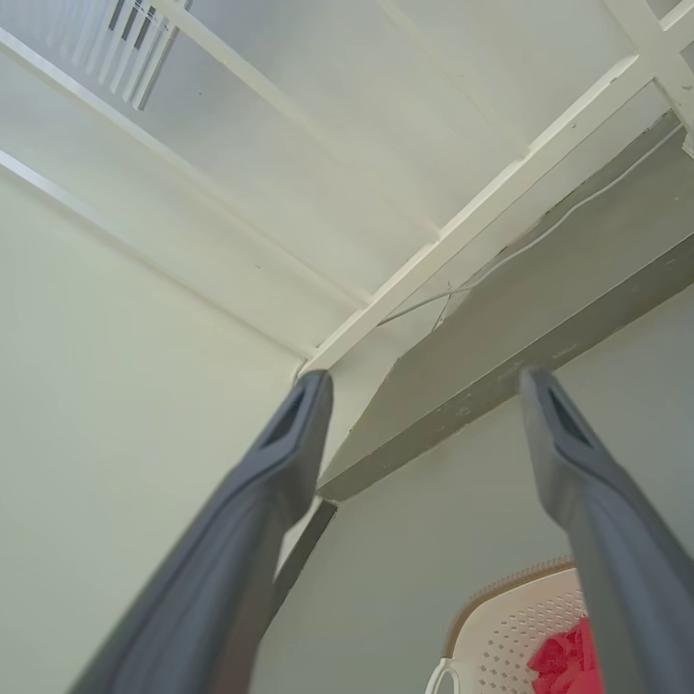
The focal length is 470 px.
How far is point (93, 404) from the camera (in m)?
0.836
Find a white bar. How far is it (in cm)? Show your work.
Pixel: (474, 220)
Edges: (304, 366), (644, 63)
Size in the image = sqrt((644 - 304)^2 + (366 - 63)^2) = 455 px
True size ≈ 76.2 cm
Distance = focal length * true size / size in the image = 470 * 76.2 / 455 = 78.7 cm
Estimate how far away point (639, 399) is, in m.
0.605
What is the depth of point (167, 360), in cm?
88.8
